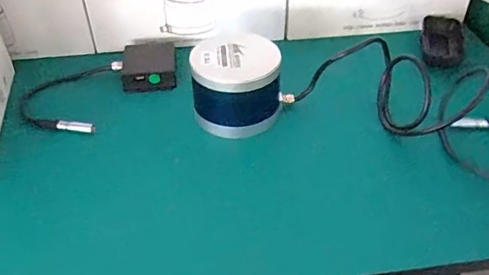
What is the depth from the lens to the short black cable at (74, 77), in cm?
58.3
